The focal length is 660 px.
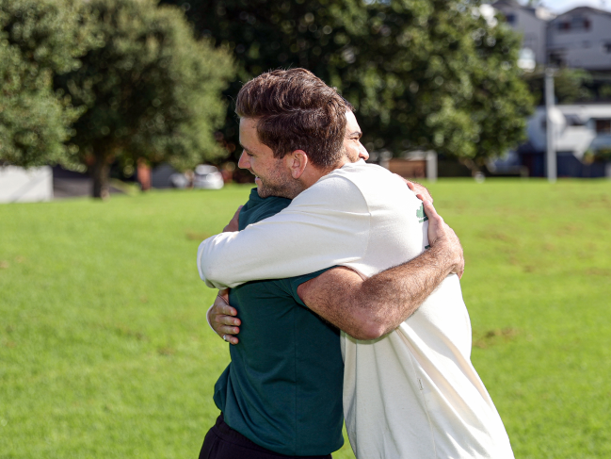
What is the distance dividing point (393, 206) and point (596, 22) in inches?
3346

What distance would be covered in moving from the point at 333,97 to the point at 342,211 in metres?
0.38

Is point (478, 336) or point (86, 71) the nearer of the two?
point (478, 336)

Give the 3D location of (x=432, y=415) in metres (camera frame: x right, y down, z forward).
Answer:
(0.37, 0.54, 1.94)

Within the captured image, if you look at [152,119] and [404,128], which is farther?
[404,128]

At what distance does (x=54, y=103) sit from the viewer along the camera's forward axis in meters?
13.7

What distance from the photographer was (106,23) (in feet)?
69.3

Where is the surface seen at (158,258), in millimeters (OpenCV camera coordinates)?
(-2713, 539, 12152)

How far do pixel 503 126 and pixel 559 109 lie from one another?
127ft

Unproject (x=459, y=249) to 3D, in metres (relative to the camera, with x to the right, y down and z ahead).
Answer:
(0.51, 0.07, 2.18)

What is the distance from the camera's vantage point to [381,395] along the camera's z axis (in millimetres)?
1998

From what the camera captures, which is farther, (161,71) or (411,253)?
(161,71)

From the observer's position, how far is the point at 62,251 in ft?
39.0

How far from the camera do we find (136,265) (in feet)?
38.3

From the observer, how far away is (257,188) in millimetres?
2273

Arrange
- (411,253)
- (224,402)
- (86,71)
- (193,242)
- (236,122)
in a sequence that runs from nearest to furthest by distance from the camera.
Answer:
(411,253)
(224,402)
(193,242)
(86,71)
(236,122)

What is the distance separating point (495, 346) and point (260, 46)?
69.8 feet

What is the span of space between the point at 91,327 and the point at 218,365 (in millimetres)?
2047

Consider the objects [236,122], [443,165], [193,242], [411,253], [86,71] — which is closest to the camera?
[411,253]

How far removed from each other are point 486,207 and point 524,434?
15.1 m

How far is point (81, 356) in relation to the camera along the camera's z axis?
26.5ft

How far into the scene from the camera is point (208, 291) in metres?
10.8

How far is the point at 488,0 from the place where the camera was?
106ft
